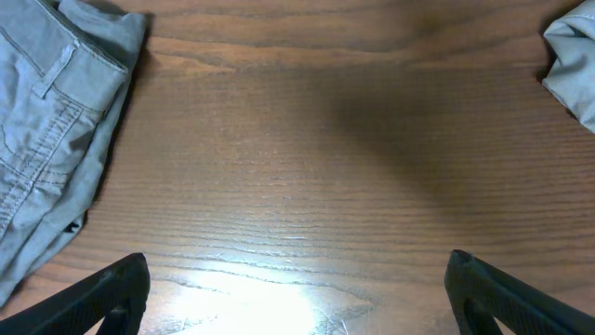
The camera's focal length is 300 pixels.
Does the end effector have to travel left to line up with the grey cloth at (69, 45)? Yes
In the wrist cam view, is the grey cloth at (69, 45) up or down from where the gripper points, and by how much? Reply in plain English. Measured in the wrist cam image, the grey cloth at (69, 45)'s vertical distance from the end effector's aim line is 6.1 centimeters up.
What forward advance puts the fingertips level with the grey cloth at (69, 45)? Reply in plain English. The fingertips would draw level with the grey cloth at (69, 45) after a forward move of 16.7 centimeters.
